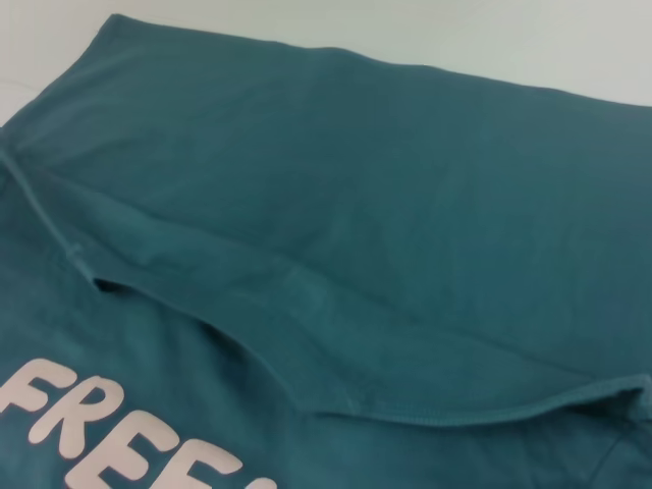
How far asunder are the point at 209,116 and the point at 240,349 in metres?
0.220

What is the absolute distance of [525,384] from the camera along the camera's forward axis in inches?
11.97

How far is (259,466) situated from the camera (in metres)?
0.304

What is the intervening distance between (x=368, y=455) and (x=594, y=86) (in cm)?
32.3

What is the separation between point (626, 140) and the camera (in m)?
0.421

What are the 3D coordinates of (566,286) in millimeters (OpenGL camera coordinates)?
(133, -23, -352)

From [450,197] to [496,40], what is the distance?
0.175 meters

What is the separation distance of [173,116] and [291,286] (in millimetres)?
211

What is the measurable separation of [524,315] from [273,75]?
0.289 m

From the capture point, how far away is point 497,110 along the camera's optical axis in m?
0.452

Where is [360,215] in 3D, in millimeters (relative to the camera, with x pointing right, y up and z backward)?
(18, 20, -405)

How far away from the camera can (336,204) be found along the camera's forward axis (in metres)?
0.413

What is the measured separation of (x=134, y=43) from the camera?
1.899ft

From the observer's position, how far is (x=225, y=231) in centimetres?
40.9

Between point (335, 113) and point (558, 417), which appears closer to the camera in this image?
point (558, 417)

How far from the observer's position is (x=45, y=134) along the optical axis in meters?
0.497

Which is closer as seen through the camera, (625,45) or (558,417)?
(558,417)

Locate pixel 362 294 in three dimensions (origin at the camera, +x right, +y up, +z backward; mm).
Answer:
(17, -28, -358)

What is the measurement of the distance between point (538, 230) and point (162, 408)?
242mm

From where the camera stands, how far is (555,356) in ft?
1.066
